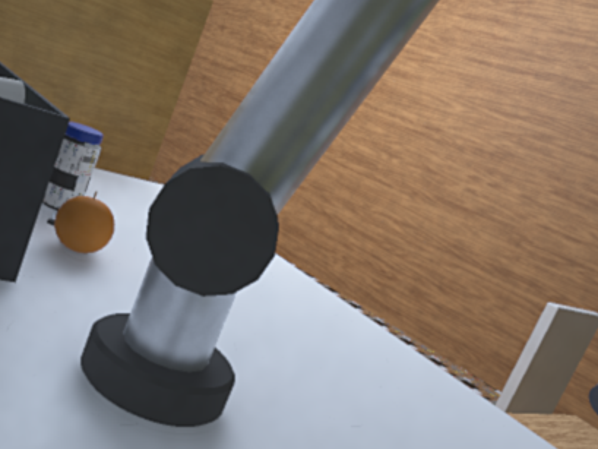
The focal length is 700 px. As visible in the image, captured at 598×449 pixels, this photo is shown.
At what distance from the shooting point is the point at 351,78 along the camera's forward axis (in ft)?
1.632

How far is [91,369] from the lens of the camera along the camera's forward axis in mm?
519

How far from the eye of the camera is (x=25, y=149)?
60.3cm

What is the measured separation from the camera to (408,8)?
49.2 cm

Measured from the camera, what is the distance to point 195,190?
1.597 feet

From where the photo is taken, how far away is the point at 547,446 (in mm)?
842

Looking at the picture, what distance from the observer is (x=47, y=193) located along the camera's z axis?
92.6 cm

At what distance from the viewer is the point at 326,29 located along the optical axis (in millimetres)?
490

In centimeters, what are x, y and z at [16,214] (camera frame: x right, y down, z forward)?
(-26.3, -0.9, 62.0)

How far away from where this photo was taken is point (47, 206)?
0.933m
